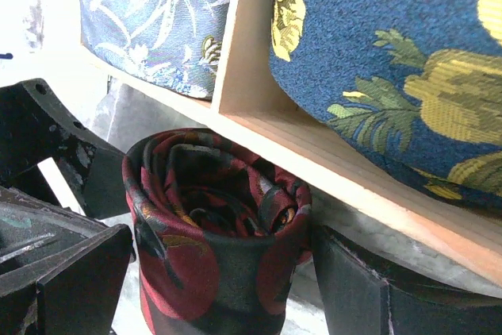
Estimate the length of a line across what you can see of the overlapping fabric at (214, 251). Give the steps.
Physical size ≈ 6.3 cm
Opposite edges: (139, 262), (307, 239)
Apparent size = √((307 - 139)² + (262 - 239)²) = 170 px
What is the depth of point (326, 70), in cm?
7.7
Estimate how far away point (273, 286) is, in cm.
12.1
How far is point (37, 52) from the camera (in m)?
0.36
